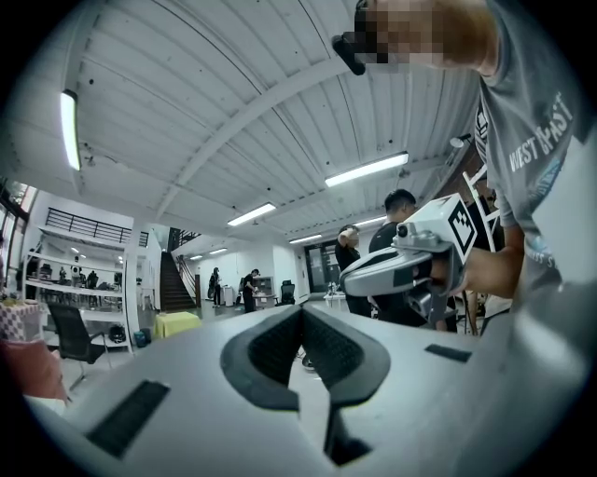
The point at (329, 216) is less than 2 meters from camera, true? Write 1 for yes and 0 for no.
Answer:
0
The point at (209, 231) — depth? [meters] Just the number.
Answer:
3.585
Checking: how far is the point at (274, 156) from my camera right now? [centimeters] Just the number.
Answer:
179.2
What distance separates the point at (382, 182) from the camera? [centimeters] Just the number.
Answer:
265.5
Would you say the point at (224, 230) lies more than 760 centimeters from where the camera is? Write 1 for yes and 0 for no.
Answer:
0
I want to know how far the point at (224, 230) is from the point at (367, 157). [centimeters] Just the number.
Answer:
412.1
